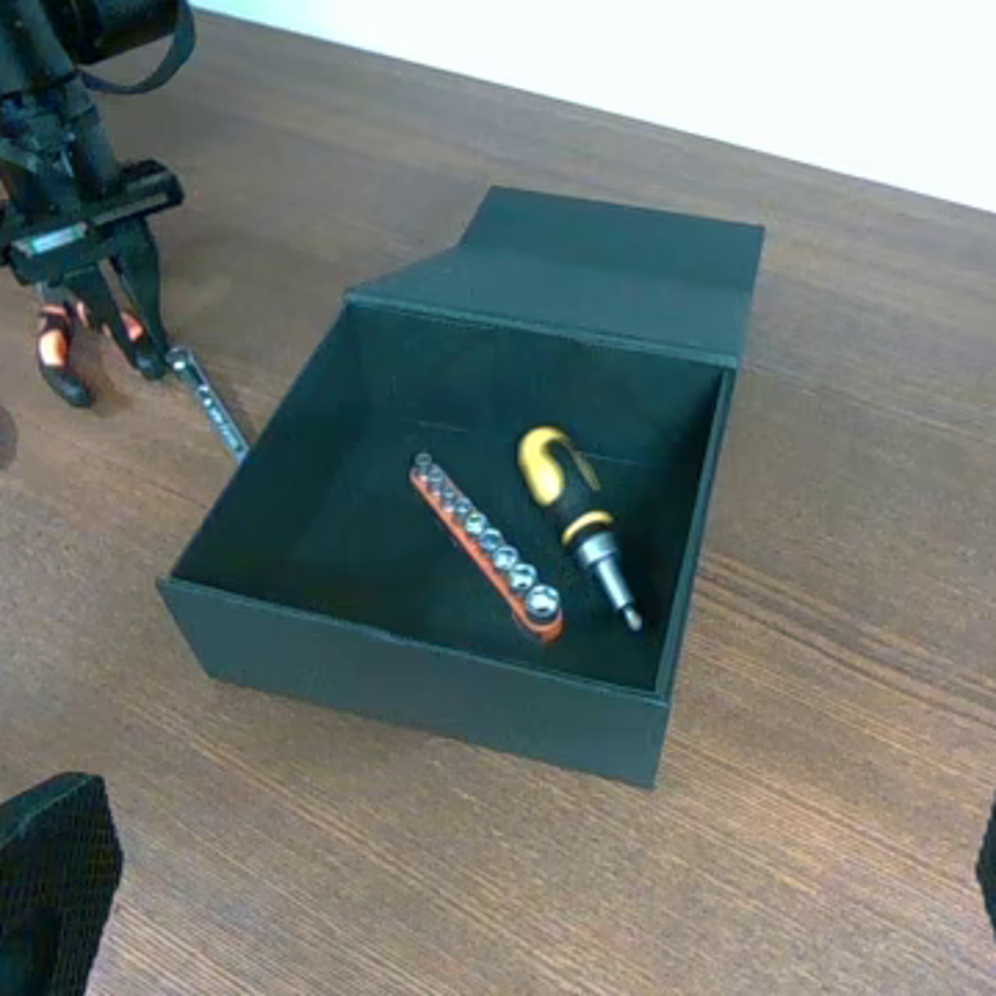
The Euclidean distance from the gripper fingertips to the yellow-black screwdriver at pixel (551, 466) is 36.2 cm.
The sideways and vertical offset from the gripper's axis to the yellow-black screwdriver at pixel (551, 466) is 0.1 cm left and 10.4 cm down.
